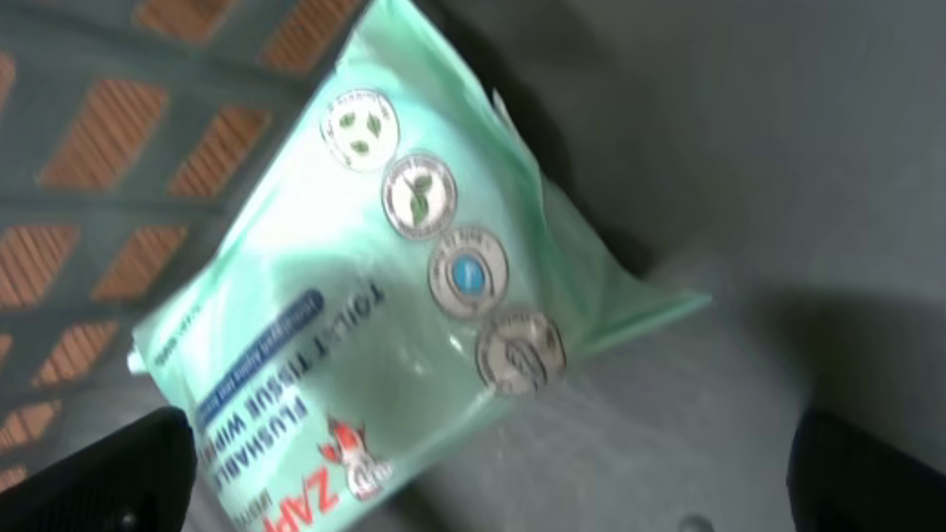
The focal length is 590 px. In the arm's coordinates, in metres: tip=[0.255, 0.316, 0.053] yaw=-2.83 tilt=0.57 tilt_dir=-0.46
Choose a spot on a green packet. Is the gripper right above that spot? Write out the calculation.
Green packet: pixel (413, 285)
Spot straight below the gripper: (489, 430)
Error right in the image: about -0.013 m
Error up in the image: about 0.024 m
Image right, in the arm's axes = (cos(yaw), sin(yaw)) = (cos(-2.83), sin(-2.83)) = (-0.952, -0.307)
Image up, in the arm's axes = (-sin(yaw), cos(yaw)) = (0.307, -0.952)
Move = error right * image right + error up * image up = -0.013 * (-0.952, -0.307) + 0.024 * (0.307, -0.952) = (0.020, -0.019) m
Goal = tip + move = (0.255, 0.316) + (0.020, -0.019) = (0.275, 0.297) m
Distance to move = sqrt(0.020^2 + (-0.019)^2) = 0.028 m
Lined up (within 0.02 m)? 0.028 >= 0.02, so no
